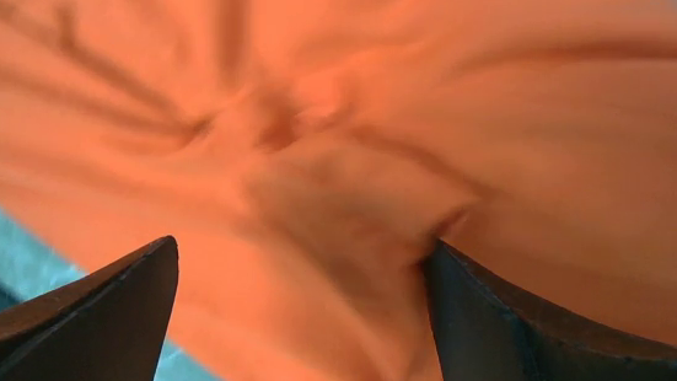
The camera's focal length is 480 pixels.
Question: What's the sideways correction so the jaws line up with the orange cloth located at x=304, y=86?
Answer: 0.001 m to the right.

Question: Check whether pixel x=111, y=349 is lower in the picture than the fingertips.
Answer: Yes.

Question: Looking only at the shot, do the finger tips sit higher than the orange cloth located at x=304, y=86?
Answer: No.

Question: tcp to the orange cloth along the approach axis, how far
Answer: 0.047 m.

